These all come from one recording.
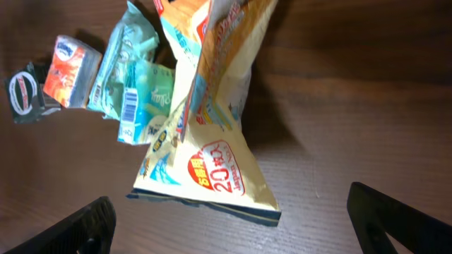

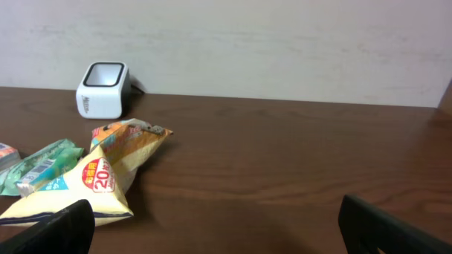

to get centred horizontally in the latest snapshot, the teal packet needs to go right.
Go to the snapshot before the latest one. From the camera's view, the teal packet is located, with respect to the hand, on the left.
